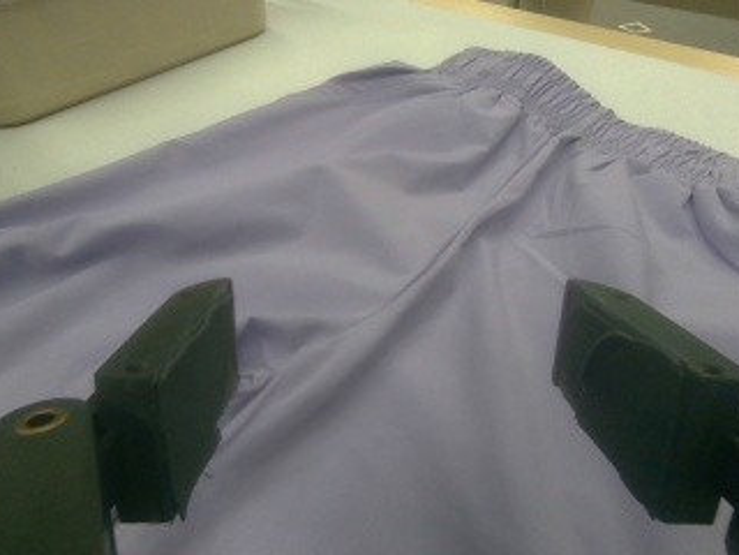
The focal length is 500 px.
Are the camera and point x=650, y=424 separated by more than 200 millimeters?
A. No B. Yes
A. No
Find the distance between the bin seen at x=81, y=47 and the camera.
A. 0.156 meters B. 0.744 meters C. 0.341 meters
C. 0.341 meters
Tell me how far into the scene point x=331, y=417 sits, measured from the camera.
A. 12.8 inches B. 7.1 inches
B. 7.1 inches
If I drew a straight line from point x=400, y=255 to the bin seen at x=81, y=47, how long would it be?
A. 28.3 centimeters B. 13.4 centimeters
A. 28.3 centimeters
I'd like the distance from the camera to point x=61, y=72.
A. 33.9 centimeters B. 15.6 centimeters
A. 33.9 centimeters
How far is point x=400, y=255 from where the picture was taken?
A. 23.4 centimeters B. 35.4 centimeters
A. 23.4 centimeters
